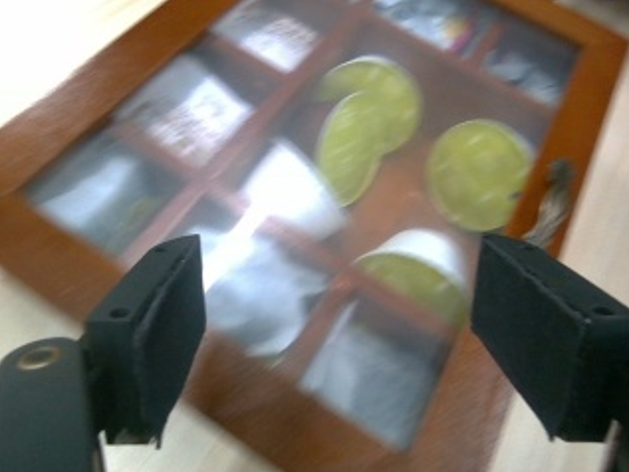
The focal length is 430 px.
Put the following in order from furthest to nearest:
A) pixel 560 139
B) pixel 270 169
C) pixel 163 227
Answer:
pixel 560 139
pixel 270 169
pixel 163 227

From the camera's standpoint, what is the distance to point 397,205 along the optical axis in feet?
0.597

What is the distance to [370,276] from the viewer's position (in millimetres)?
162

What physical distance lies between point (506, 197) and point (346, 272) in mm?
81

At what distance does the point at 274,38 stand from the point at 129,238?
4.79 inches

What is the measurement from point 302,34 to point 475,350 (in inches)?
6.44

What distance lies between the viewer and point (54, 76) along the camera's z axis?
0.750ft

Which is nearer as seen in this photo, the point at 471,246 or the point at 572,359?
the point at 572,359

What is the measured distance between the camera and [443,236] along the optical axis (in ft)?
0.584

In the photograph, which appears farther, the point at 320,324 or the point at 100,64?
the point at 100,64

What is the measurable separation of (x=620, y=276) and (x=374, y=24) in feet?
0.638

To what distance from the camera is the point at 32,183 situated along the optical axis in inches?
5.83

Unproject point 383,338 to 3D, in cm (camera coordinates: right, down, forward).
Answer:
(2.4, 3.6, 15.4)

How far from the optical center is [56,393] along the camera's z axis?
0.055 metres

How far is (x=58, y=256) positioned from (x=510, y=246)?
0.133 meters

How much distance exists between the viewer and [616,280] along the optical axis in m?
0.245

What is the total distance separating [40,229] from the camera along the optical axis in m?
0.139

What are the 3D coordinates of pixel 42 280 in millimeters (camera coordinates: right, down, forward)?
(-87, 14, 133)

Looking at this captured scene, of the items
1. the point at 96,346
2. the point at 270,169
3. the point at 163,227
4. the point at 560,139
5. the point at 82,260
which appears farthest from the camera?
the point at 560,139

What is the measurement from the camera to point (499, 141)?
0.658 feet

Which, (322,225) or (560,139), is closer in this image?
(322,225)

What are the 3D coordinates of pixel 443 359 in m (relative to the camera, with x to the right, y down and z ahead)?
(0.045, 0.043, 0.151)
